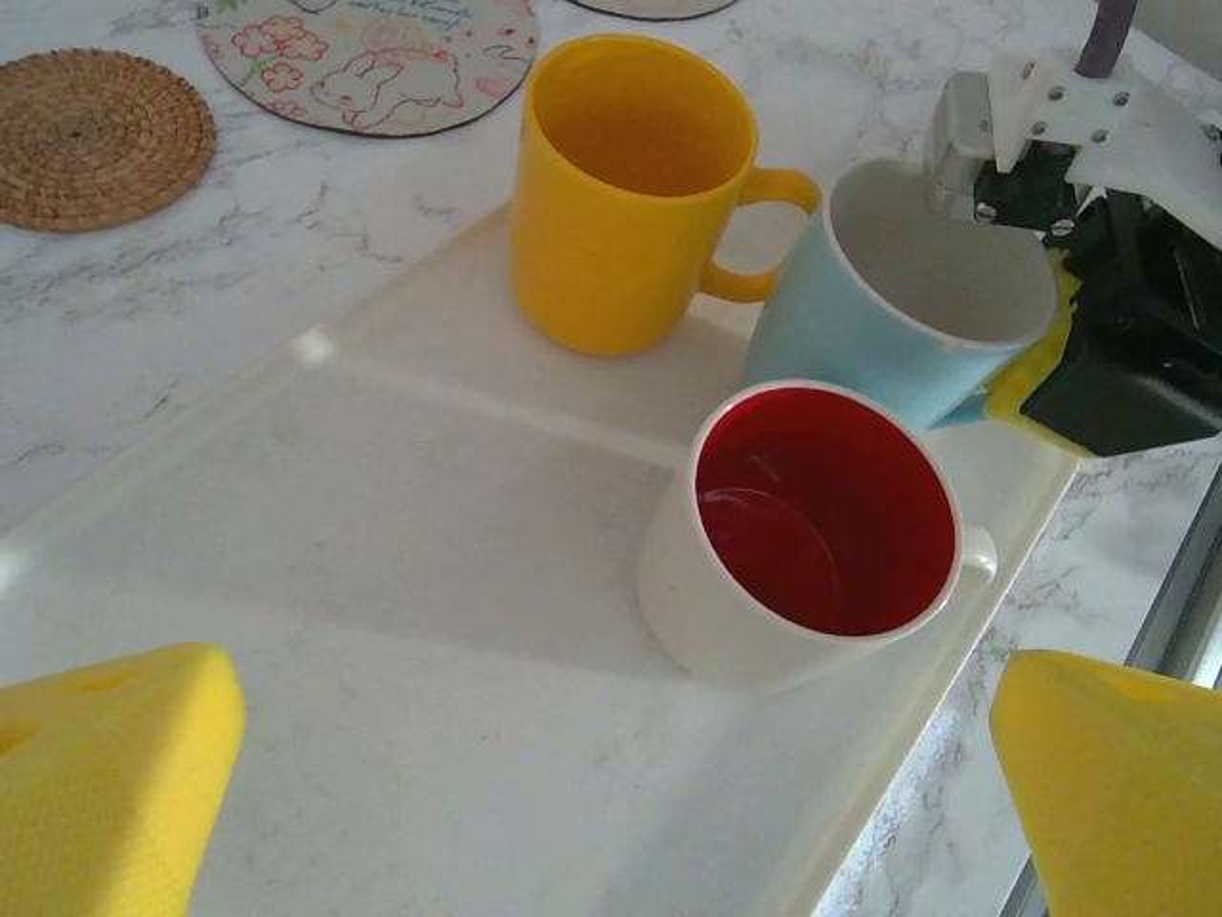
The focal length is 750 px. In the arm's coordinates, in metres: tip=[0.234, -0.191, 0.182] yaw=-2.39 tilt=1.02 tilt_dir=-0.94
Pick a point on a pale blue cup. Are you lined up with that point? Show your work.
Pale blue cup: at (898, 314)
Going straight down, the gripper lands at: (520, 786)
Gap right in the picture ≈ 0.094 m
Gap up in the picture ≈ 0.121 m
Picture right, in the arm's axes = (cos(yaw), sin(yaw)) = (cos(-2.39), sin(-2.39)) = (-0.731, -0.683)
Picture up, in the arm's axes = (-sin(yaw), cos(yaw)) = (0.683, -0.731)
Move = gap right × picture right + gap up × picture up = 0.094 × (-0.731, -0.683) + 0.121 × (0.683, -0.731) = (0.014, -0.153) m
Target = tip + move = (0.234, -0.191) + (0.014, -0.153) = (0.248, -0.344) m
Distance to move = √(0.014² + (-0.153)²) = 0.154 m
Lined up (within 0.02 m)? 0.154 ≥ 0.02, so no
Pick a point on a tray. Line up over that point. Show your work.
Tray: at (384, 554)
Going straight down, the gripper lands at: (520, 786)
Gap right in the picture ≈ -0.054 m
Gap up in the picture ≈ 0.074 m
Picture right, in the arm's axes = (cos(yaw), sin(yaw)) = (cos(-2.39), sin(-2.39)) = (-0.731, -0.683)
Picture up, in the arm's axes = (-sin(yaw), cos(yaw)) = (0.683, -0.731)
Move = gap right × picture right + gap up × picture up = -0.054 × (-0.731, -0.683) + 0.074 × (0.683, -0.731) = (0.090, -0.017) m
Target = tip + move = (0.234, -0.191) + (0.090, -0.017) = (0.324, -0.208) m
Distance to move = √(0.090² + (-0.017)²) = 0.092 m
Lined up before moving (within 0.02 m)? 0.092 ≥ 0.02, so no
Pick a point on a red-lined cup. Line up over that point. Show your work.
Red-lined cup: at (764, 619)
Going straight down, the gripper lands at: (520, 786)
Gap right in the picture ≈ 0.056 m
Gap up in the picture ≈ 0.037 m
Picture right, in the arm's axes = (cos(yaw), sin(yaw)) = (cos(-2.39), sin(-2.39)) = (-0.731, -0.683)
Picture up, in the arm's axes = (-sin(yaw), cos(yaw)) = (0.683, -0.731)
Move = gap right × picture right + gap up × picture up = 0.056 × (-0.731, -0.683) + 0.037 × (0.683, -0.731) = (-0.016, -0.065) m
Target = tip + move = (0.234, -0.191) + (-0.016, -0.065) = (0.218, -0.256) m
Distance to move = √((-0.016)² + (-0.065)²) = 0.067 m
Lined up before moving (within 0.02 m)? 0.067 ≥ 0.02, so no
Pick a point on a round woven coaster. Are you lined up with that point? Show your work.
Round woven coaster: at (96, 140)
Going straight down, the gripper lands at: (520, 786)
Gap right in the picture ≈ -0.204 m
Gap up in the picture ≈ 0.252 m
Picture right, in the arm's axes = (cos(yaw), sin(yaw)) = (cos(-2.39), sin(-2.39)) = (-0.731, -0.683)
Picture up, in the arm's axes = (-sin(yaw), cos(yaw)) = (0.683, -0.731)
Move = gap right × picture right + gap up × picture up = -0.204 × (-0.731, -0.683) + 0.252 × (0.683, -0.731) = (0.321, -0.045) m
Target = tip + move = (0.234, -0.191) + (0.321, -0.045) = (0.555, -0.236) m
Distance to move = √(0.321² + (-0.045)²) = 0.324 m
Lined up (within 0.02 m)? 0.324 ≥ 0.02, so no
